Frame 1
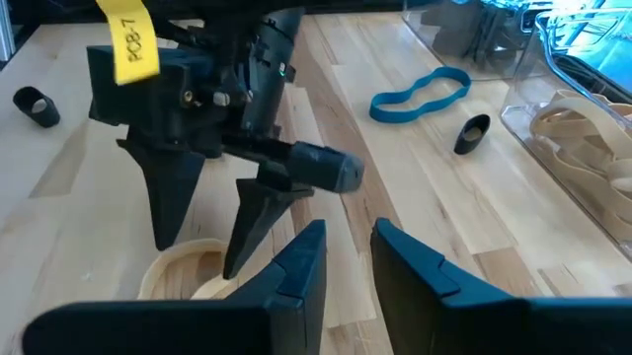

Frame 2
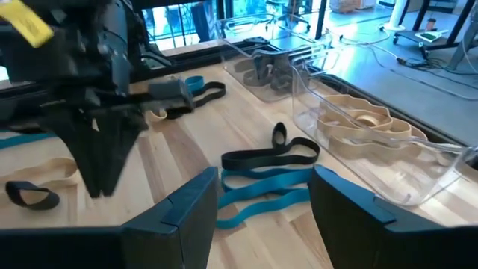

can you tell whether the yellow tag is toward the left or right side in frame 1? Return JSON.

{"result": "left"}

